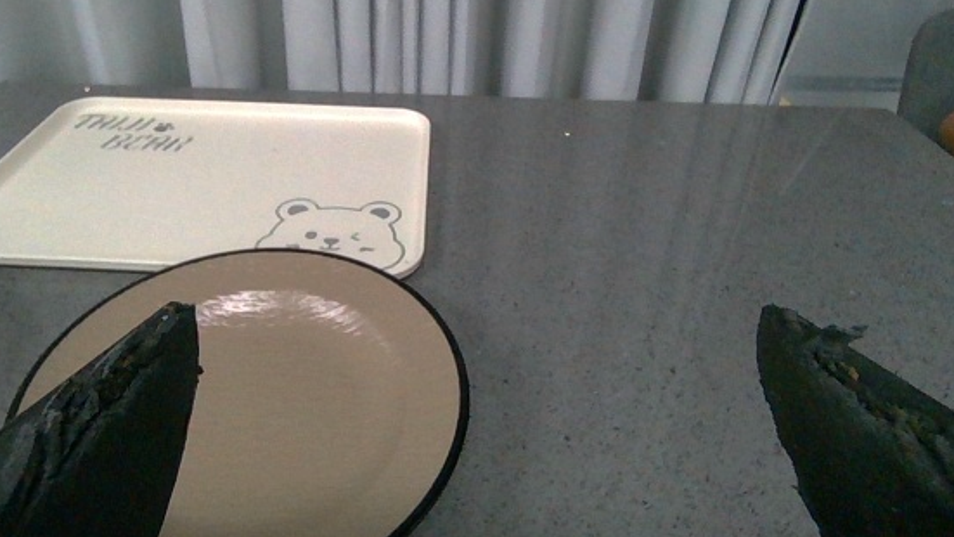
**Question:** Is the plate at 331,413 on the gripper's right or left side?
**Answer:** left

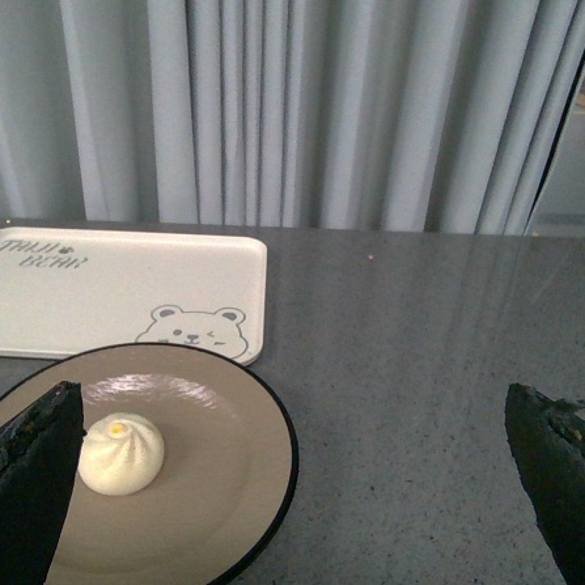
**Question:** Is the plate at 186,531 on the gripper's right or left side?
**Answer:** left

